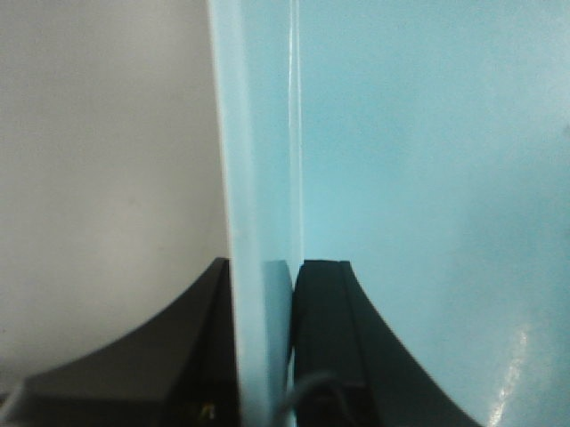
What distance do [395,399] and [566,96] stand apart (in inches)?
6.48

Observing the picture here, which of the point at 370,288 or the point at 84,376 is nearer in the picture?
the point at 84,376

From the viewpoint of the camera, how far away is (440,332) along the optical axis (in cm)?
21.5

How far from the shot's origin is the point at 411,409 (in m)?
0.063

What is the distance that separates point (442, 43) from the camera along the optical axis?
0.606ft

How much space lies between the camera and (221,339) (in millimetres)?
84

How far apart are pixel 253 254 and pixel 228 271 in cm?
2.4

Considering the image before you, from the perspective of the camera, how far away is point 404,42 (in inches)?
7.40

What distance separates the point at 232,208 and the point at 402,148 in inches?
4.95

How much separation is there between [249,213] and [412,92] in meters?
0.127

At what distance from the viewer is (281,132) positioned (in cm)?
18.8

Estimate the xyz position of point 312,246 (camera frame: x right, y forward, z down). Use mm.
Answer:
(18, 217, 26)

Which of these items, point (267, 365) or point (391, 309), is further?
point (391, 309)

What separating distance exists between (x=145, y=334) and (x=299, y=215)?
0.142 meters

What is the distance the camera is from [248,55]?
0.463ft

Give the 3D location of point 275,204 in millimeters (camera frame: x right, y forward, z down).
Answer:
(0, 147, 3)

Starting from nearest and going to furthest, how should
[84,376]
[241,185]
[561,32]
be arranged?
[84,376], [241,185], [561,32]

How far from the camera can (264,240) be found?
9.9 centimetres

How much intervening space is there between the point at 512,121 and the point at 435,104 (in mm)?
32

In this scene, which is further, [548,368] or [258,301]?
[548,368]

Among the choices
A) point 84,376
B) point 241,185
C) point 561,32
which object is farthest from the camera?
point 561,32

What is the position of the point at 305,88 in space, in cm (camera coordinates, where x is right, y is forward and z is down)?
(1.4, 20.0, -4.8)

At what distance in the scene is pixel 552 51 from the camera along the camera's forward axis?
178 millimetres
